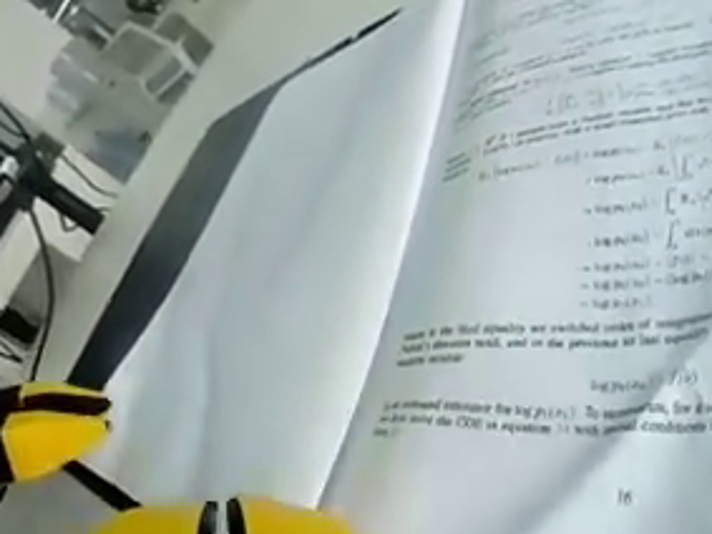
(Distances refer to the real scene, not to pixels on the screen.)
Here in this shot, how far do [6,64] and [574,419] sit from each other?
4.694m

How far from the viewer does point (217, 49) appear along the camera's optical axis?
2.349ft

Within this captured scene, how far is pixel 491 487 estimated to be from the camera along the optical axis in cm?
10.3

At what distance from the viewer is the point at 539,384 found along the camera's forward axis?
0.111 meters

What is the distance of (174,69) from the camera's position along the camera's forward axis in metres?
2.957

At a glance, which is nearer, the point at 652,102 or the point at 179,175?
the point at 652,102

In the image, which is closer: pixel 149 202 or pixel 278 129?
pixel 278 129

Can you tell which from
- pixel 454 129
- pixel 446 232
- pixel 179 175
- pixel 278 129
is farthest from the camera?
pixel 179 175

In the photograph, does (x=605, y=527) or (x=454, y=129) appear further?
(x=454, y=129)

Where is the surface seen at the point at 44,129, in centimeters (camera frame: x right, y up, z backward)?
(-240.8, 112.2, -357.9)

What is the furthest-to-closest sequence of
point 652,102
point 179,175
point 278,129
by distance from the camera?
point 179,175
point 278,129
point 652,102

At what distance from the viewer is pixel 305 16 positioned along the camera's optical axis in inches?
18.61

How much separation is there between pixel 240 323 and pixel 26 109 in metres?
4.333

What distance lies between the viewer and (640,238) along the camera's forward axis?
4.45 inches

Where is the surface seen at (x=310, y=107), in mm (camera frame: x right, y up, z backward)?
(-25, 97, -314)

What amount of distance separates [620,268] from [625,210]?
0.017 metres

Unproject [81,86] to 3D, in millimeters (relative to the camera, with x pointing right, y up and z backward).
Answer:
(-1949, 1360, -3375)

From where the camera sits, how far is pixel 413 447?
0.403 ft

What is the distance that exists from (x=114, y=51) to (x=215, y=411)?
11.420 feet

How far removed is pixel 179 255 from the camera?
0.324 m

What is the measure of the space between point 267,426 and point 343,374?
0.102ft

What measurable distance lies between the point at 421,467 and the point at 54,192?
2.170 ft

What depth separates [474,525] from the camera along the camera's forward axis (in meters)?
0.100
